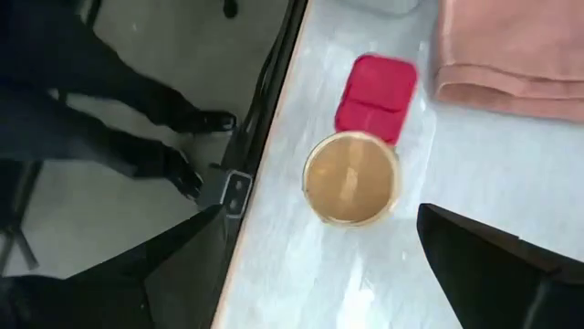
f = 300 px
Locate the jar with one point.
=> (351,178)
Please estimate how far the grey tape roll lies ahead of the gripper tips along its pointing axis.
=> There isn't a grey tape roll in this view.
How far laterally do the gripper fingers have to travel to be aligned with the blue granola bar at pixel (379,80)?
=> I can't spot any blue granola bar.
